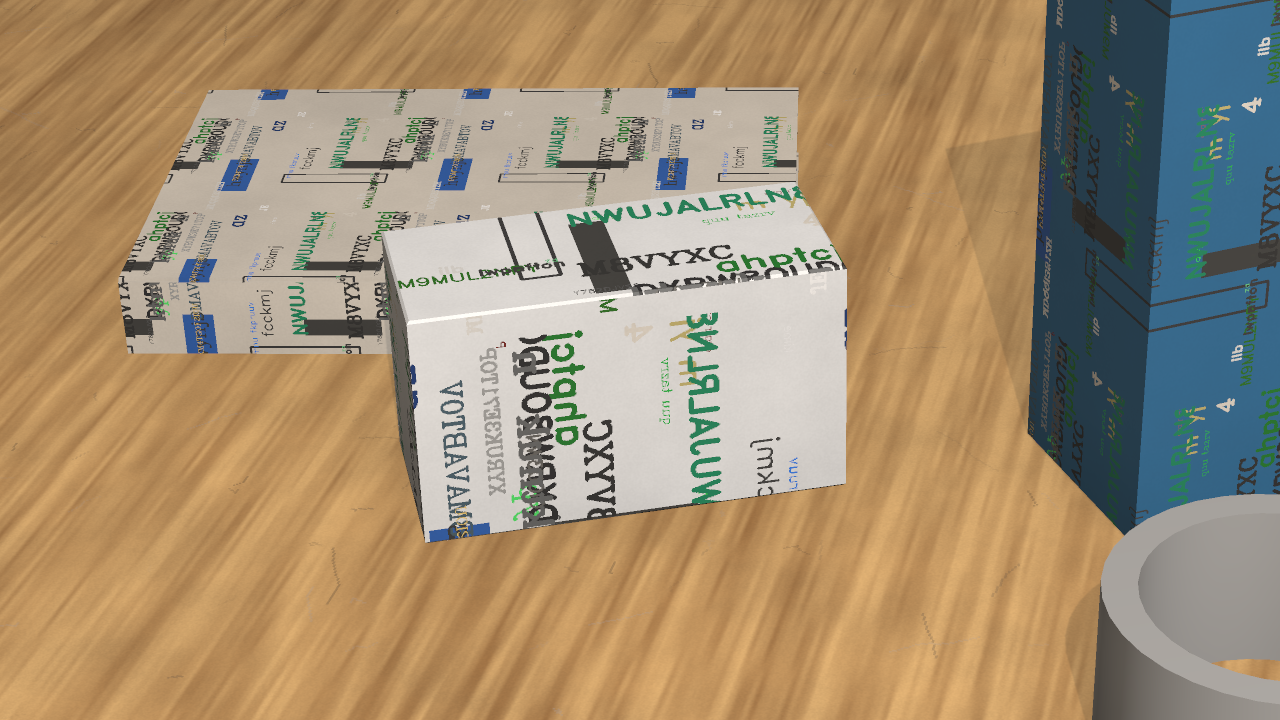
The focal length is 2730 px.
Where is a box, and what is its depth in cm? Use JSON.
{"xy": [617, 359], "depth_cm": 79.9}
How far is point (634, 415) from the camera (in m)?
0.809
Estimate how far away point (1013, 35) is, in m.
1.135
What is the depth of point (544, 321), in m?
0.788
